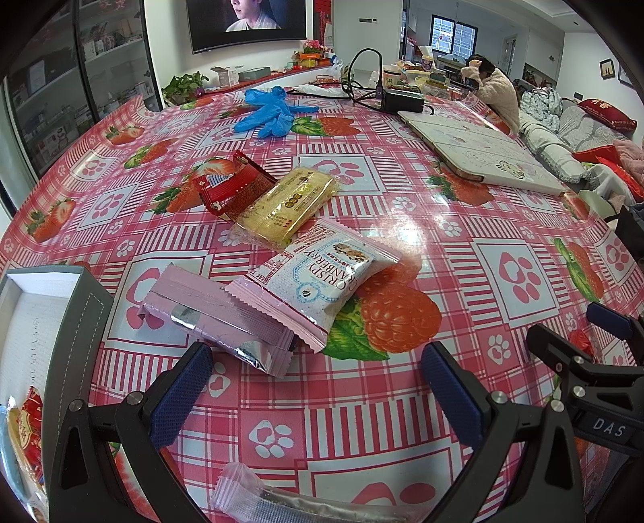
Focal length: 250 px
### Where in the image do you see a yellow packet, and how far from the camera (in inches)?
[288, 203], 6.1 in

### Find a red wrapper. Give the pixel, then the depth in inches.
[232, 189], 6.0 in

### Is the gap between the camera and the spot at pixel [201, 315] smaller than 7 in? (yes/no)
Yes.

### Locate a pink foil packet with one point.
[217, 318]

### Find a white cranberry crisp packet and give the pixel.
[322, 278]

